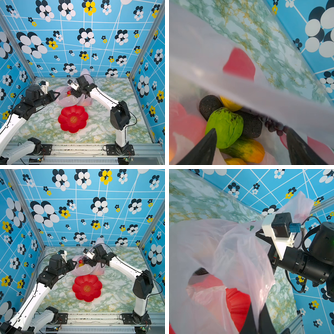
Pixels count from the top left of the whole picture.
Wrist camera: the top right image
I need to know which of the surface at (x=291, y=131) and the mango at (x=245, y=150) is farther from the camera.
the mango at (x=245, y=150)

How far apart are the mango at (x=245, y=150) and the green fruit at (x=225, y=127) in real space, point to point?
about 7.5 cm

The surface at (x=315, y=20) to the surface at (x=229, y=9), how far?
about 32.6 cm

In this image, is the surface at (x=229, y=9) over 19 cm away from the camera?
yep

